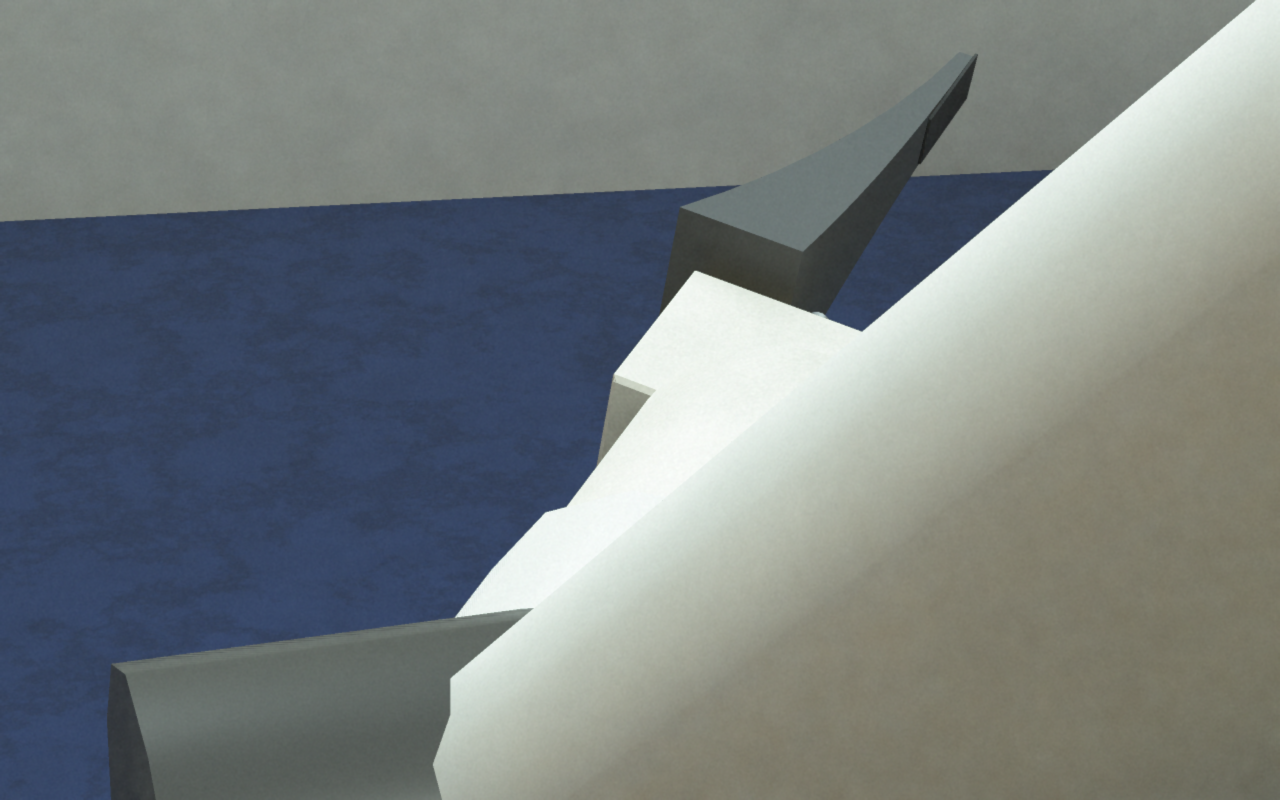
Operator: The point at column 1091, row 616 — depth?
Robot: 1.2 ft
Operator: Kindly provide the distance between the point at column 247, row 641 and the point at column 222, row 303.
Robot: 2.3 ft
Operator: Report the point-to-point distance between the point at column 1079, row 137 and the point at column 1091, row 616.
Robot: 10.3 ft
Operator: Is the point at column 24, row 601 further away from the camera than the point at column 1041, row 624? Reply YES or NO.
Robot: YES
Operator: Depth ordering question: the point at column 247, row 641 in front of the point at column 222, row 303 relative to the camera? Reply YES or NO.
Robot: YES
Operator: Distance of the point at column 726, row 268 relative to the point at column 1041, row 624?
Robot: 0.9 ft
